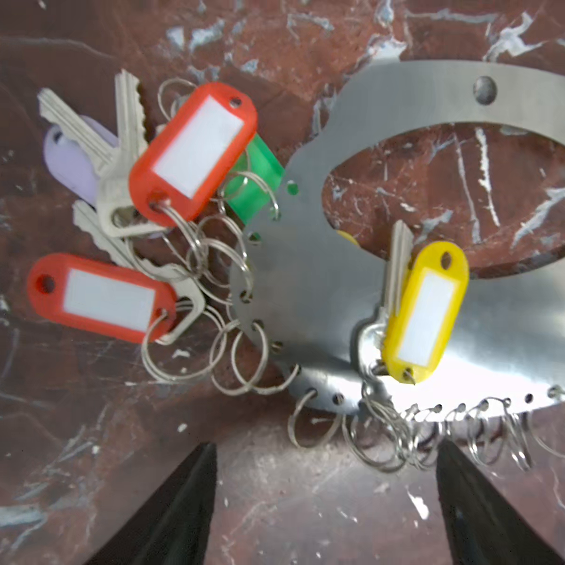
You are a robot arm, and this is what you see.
**Question:** The yellow tag at pixel (x=419, y=328) within 10 cm of the fingers' ends?
**Answer:** yes

**Question:** tool tip to the red tag at pixel (x=96, y=297), in tool frame
A rough figure will do.
**Answer:** left by 8 cm; up by 4 cm; forward by 3 cm

